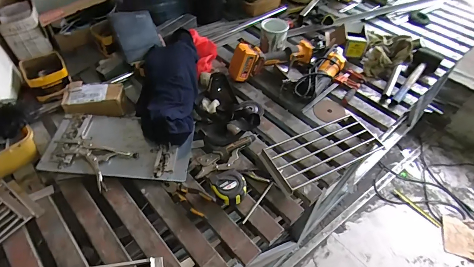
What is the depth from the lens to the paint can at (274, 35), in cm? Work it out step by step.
Edges: (274, 17), (274, 51)
Real span across the view ~ 12.9 cm
Span in the image = 51 - 17 = 34 px
Focal length ~ 300 px
Depth = focal length * real span / span in the image = 300 * 12.9 / 34 = 113.8 cm
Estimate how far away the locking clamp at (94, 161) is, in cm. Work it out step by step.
Edges: (61, 139), (135, 158)
Real span across the view ~ 20.6 cm
Span in the image = sqrt((135 - 61)**2 + (158 - 139)**2) = 76 px
Depth = focal length * real span / span in the image = 300 * 20.6 / 76 = 81.3 cm
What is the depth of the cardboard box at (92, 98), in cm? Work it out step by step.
Edges: (62, 99), (131, 103)
Real span across the view ~ 21.5 cm
Span in the image = sqrt((131 - 62)**2 + (103 - 99)**2) = 69 px
Depth = focal length * real span / span in the image = 300 * 21.5 / 69 = 93.5 cm
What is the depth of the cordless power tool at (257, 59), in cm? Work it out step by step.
Edges: (230, 62), (311, 58)
Real span across the view ~ 28.8 cm
Span in the image = sqrt((311 - 230)**2 + (62 - 58)**2) = 81 px
Depth = focal length * real span / span in the image = 300 * 28.8 / 81 = 106.7 cm
